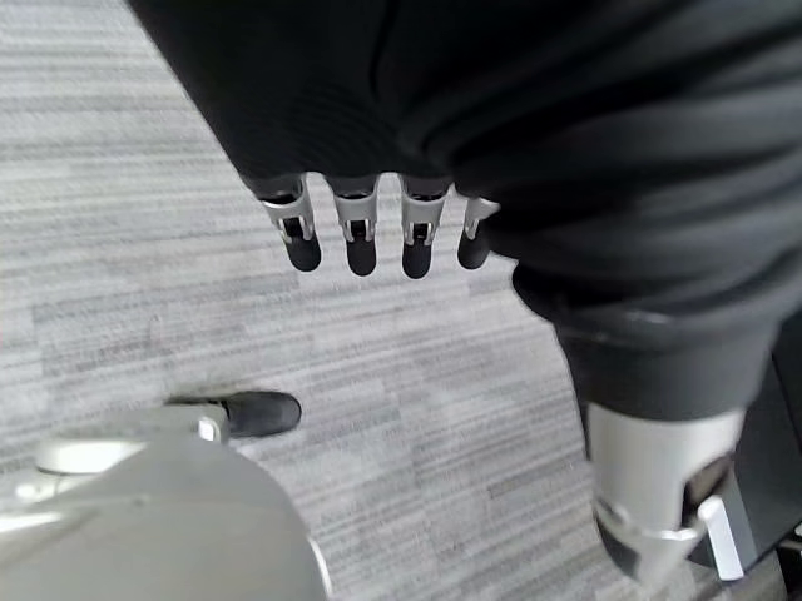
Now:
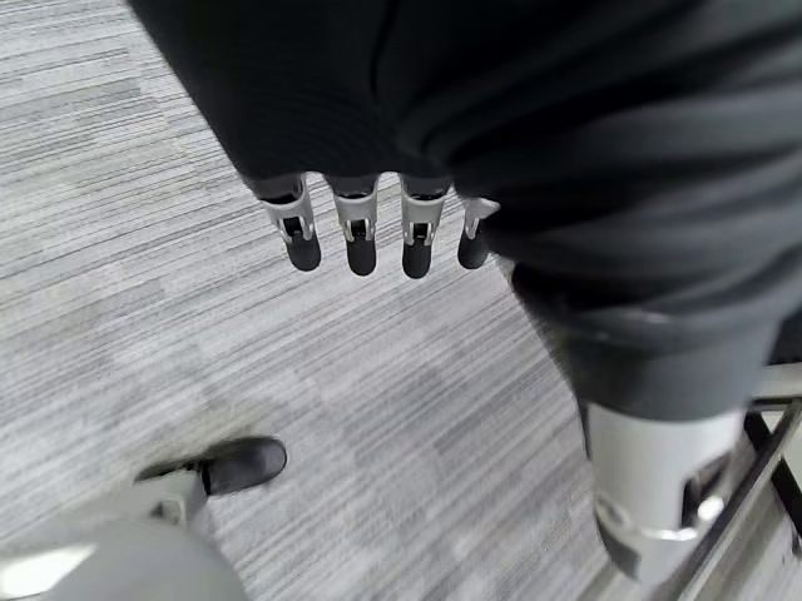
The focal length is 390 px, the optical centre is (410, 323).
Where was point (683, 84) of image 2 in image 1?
on the gripper
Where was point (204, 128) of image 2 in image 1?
hidden
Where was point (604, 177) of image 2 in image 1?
on the gripper
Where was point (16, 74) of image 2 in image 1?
hidden
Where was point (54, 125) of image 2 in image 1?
hidden
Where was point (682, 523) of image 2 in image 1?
on the gripper
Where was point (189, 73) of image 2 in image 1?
on the gripper
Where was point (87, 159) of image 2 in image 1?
hidden
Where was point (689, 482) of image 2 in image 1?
on the gripper
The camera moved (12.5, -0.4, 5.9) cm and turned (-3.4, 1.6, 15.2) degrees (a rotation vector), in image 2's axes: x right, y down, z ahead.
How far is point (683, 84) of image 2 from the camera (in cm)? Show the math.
Same point in image 1: it moves with the camera, so can't triangulate
Estimated depth ≈ 4.1 cm
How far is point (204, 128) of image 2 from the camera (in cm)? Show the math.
Same point in image 1: hidden, so can't triangulate
Estimated depth ≈ 63.9 cm
